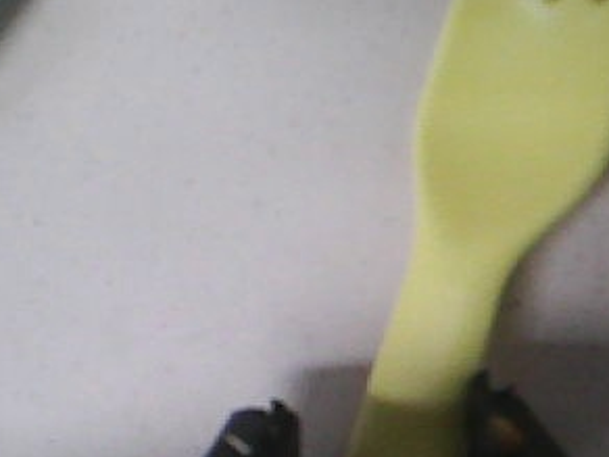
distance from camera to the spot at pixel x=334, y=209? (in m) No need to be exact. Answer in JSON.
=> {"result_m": 0.14}
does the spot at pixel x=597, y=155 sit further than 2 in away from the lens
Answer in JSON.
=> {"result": true}
